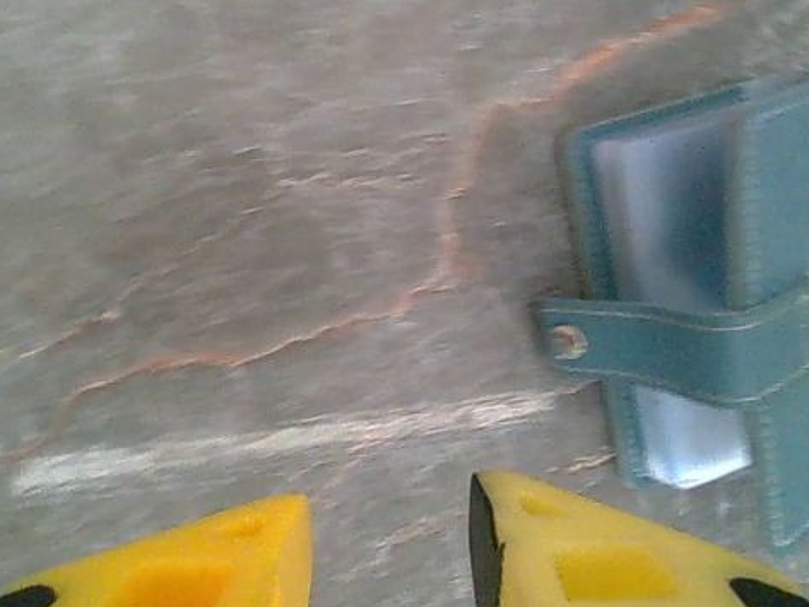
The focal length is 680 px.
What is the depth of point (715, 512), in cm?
20.7
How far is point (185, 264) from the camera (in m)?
0.155
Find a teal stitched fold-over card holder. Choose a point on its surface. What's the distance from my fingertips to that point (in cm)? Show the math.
Where the fingertips would meet: pixel (390, 507), depth ≈ 9.4 cm
Teal stitched fold-over card holder: pixel (722, 332), depth ≈ 13.9 cm
Forward = object depth − fingertip depth = 13.9 − 9.4 = 4.5 cm
Right of the fingertips ≈ 7.0 cm
Down from the fingertips ≈ -1.9 cm
Straight-line distance = √(forward² + right² + down²) = √(4.5² + 7.0² + (-1.9)²) = 8.5 cm
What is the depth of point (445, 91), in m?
0.166
